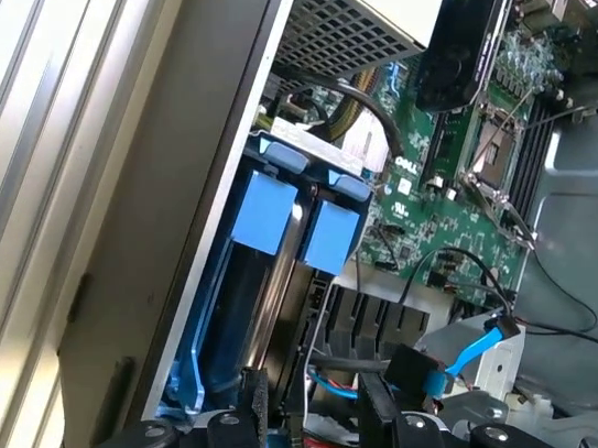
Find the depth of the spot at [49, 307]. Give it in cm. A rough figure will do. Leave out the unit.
26
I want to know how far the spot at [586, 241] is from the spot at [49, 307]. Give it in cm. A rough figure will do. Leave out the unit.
47
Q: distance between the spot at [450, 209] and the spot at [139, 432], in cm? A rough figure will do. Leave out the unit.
37
